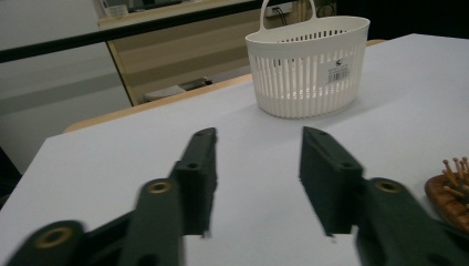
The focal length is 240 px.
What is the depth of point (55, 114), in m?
1.262
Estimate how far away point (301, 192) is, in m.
0.211
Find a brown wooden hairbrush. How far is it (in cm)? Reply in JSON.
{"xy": [447, 186], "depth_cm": 17.3}
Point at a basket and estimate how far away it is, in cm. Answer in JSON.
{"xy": [306, 53], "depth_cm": 26.5}
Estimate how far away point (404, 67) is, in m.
0.418
